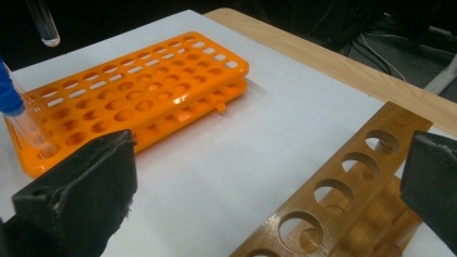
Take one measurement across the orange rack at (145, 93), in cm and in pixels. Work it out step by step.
Physical span ≈ 24.1 cm
Edges: (15, 146), (244, 61)
Span in the image = √((244 − 15)² + (146 − 61)²) = 244 px
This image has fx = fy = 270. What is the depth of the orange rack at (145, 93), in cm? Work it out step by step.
Distance = focal length × physical span / span in the image = 270 × 24.1 / 244 = 26.7 cm
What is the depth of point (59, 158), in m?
0.23
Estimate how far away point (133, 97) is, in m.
0.29
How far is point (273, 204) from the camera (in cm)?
24.7
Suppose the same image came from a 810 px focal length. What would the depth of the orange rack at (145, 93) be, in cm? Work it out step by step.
Distance = focal length × physical span / span in the image = 810 × 24.1 / 244 = 80.0 cm
